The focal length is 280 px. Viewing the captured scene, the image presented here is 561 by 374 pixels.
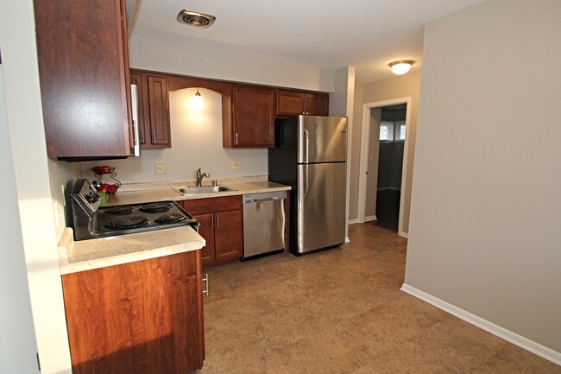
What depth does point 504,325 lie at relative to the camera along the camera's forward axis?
207 cm

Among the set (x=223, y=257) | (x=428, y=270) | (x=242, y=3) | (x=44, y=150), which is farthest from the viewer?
(x=223, y=257)

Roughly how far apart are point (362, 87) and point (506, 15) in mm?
2820

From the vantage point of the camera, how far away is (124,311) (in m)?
1.39

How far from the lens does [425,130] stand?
2.45 metres

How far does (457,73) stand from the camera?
2.21 metres

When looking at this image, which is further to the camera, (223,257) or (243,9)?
(223,257)

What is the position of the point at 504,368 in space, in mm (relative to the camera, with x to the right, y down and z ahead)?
(1406, 1138, 1780)

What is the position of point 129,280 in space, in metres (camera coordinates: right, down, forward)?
(-0.74, 0.46, 1.39)

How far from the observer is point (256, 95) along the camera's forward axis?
346cm

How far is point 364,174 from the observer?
4.88 m

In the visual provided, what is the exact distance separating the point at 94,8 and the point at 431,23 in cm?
240

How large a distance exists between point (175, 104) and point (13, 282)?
2.34 meters

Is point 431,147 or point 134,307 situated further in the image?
point 431,147

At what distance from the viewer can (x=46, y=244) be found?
120 cm

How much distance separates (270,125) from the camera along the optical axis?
3607 millimetres

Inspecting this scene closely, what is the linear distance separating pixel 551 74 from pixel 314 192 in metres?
2.28

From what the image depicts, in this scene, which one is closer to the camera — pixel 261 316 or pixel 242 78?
pixel 261 316

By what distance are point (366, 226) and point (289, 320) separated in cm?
295

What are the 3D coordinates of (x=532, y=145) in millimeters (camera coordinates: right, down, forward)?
(1656, -272, 1860)

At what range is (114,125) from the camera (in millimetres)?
1337

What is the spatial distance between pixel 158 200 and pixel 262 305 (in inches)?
54.0

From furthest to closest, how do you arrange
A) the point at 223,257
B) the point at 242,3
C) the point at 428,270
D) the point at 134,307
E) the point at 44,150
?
the point at 223,257 → the point at 428,270 → the point at 242,3 → the point at 134,307 → the point at 44,150
